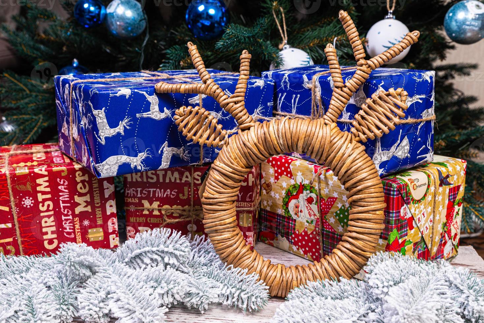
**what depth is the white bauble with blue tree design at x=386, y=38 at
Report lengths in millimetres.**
1049

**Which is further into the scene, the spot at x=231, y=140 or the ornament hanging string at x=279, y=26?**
ornament hanging string at x=279, y=26

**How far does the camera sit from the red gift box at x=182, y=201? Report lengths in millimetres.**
999

